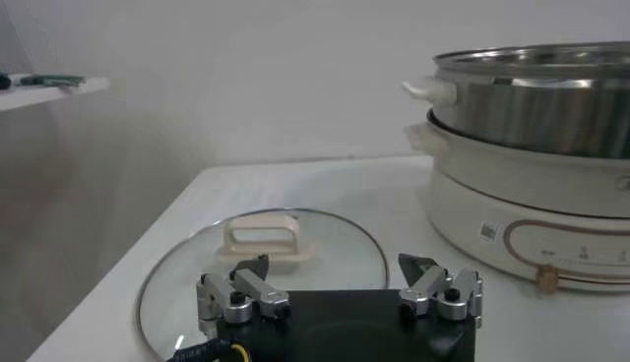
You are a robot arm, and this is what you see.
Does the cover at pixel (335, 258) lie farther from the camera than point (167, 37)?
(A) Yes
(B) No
(B) No
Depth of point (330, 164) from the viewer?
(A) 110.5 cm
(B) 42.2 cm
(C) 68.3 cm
(C) 68.3 cm
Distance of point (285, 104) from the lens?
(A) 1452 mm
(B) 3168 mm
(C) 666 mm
(C) 666 mm
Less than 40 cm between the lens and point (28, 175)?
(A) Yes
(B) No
(B) No
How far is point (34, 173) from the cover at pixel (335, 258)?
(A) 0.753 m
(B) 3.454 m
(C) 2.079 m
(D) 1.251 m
(A) 0.753 m
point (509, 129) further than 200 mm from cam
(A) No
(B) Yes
(B) Yes
